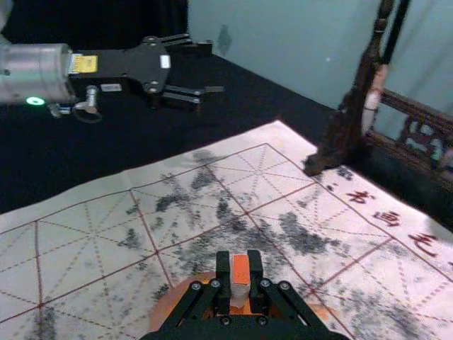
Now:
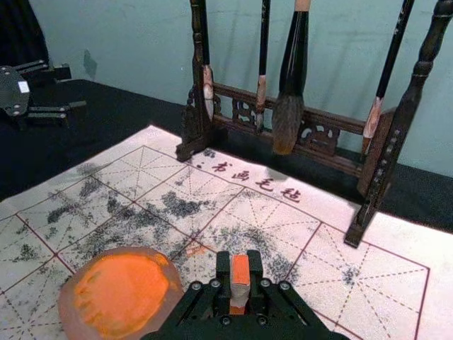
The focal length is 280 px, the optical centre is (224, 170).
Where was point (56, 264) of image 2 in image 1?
[156, 264]
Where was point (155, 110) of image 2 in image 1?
[284, 102]
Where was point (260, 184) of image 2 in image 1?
[416, 240]
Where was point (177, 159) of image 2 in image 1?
[303, 170]
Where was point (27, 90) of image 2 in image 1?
[167, 66]
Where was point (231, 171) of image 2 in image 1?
[372, 207]
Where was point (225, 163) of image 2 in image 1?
[365, 193]
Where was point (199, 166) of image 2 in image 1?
[330, 188]
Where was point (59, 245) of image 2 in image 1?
[162, 242]
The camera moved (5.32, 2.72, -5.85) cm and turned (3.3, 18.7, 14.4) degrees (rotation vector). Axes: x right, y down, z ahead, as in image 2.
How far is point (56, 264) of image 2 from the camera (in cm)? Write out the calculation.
In image 1: (156, 264)
Lens distortion: small
Without the rotation = (156, 264) rotated by (-3.3, -18.7, -14.4) degrees = (79, 325)
Shift in y = 325 - 264 = 61 px
Pixels from centre = 325 - 170 = 155 px
Depth = (focal length * move down - pixels from centre * move ahead) / shift = (280 * 2.72 - 155 * (-5.85)) / 61 = (761.6 - (-906.75)) / 61 = 1668.35 / 61 = 27.3 cm
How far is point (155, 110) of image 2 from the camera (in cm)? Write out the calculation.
In image 1: (284, 102)
Lens distortion: small
Without the rotation = (284, 102) rotated by (-3.3, -18.7, -14.4) degrees = (176, 118)
Shift in x = 176 - 155 = 21 px
Pixels from centre = 176 - 224 = -48 px
Depth = (focal length * move right - pixels from centre * move ahead) / shift = (280 * 5.32 - (-48) * (-5.85)) / 21 = (1489.6 - 280.8) / 21 = 1208.8 / 21 = 57.6 cm
